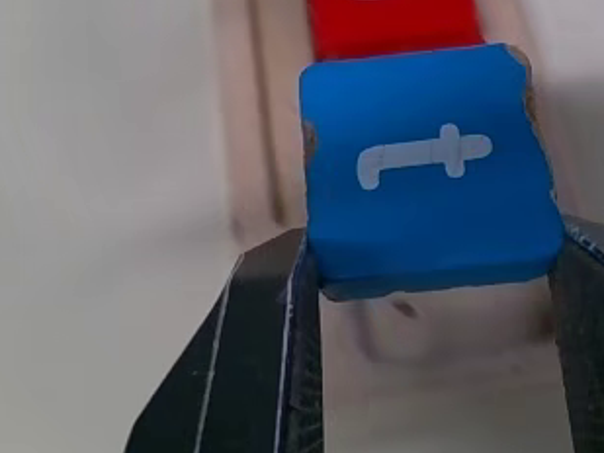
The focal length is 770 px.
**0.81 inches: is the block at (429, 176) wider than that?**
yes

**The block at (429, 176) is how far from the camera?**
3.9 inches

